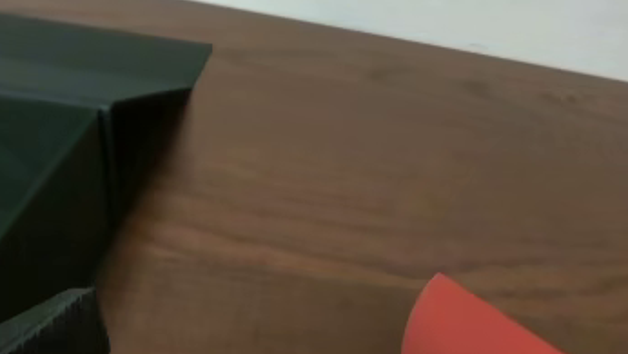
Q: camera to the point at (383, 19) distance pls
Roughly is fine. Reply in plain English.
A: In this image, the depth of the point at (383, 19) is roughly 588 mm.
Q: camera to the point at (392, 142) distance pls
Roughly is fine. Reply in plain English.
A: In this image, the depth of the point at (392, 142) is roughly 447 mm.
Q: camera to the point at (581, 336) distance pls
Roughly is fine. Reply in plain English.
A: In this image, the depth of the point at (581, 336) is roughly 315 mm.
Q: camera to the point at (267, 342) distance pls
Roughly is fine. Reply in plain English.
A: In this image, the depth of the point at (267, 342) is roughly 296 mm.
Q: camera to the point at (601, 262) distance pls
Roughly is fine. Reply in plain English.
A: In this image, the depth of the point at (601, 262) is roughly 363 mm.
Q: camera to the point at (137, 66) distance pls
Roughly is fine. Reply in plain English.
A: In this image, the depth of the point at (137, 66) is roughly 488 mm.
